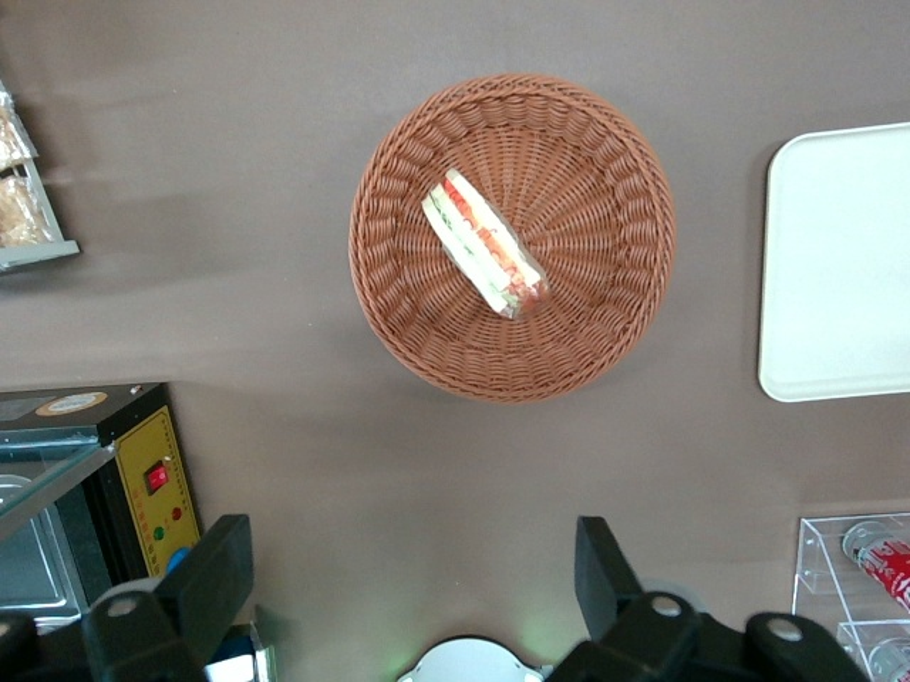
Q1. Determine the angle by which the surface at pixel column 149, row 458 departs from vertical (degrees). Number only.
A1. 1

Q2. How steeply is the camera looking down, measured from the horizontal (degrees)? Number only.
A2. 75

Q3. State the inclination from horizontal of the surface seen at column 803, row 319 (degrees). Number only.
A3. 1

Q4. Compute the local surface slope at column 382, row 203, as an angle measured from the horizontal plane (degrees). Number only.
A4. 55

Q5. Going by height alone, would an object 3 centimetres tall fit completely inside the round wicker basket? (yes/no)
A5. Yes.

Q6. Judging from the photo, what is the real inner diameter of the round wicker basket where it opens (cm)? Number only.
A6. 28

